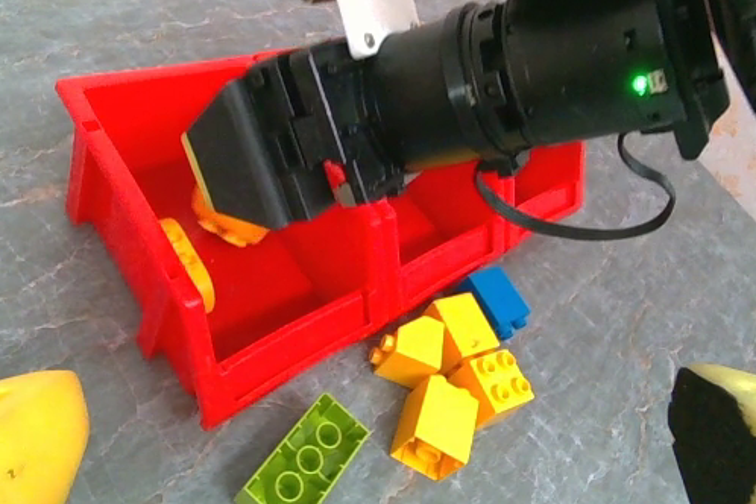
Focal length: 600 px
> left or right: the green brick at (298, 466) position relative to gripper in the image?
left
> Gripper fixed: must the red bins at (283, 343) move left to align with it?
nope
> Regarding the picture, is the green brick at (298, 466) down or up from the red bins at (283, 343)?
down
